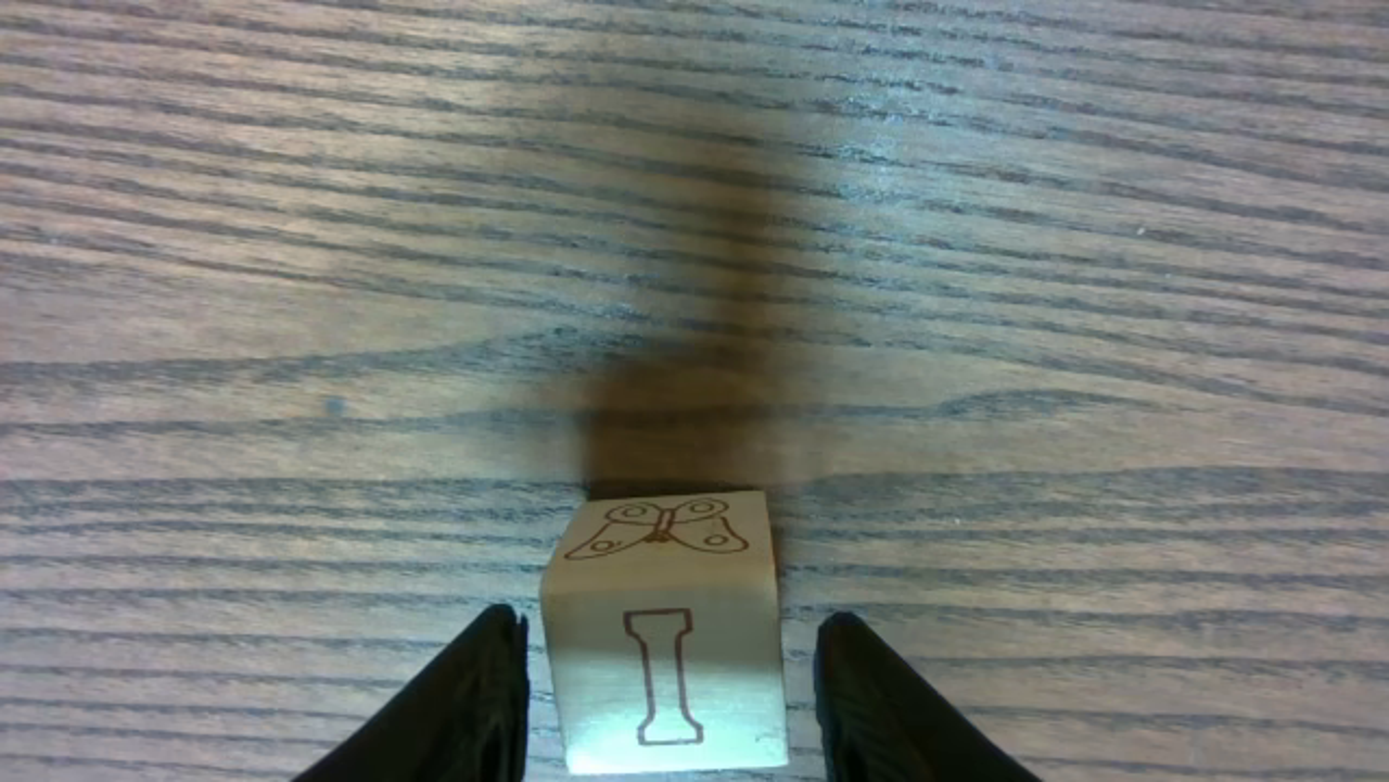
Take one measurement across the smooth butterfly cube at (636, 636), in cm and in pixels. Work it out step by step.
Real size ≈ 2.9 cm
Edge pixels: (548, 642), (780, 627)
Size in the image = √((780 − 548)² + (642 − 627)²) = 232 px
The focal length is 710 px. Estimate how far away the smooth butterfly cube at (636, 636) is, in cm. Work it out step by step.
Distance from the camera = focal length × real size ÷ size in the image = 710 × 2.9 ÷ 232 = 8.9 cm
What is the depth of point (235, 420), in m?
0.117
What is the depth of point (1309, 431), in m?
0.108
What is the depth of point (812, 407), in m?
0.112
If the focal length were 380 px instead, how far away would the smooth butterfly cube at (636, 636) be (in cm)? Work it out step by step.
Distance from the camera = focal length × real size ÷ size in the image = 380 × 2.9 ÷ 232 = 4.8 cm
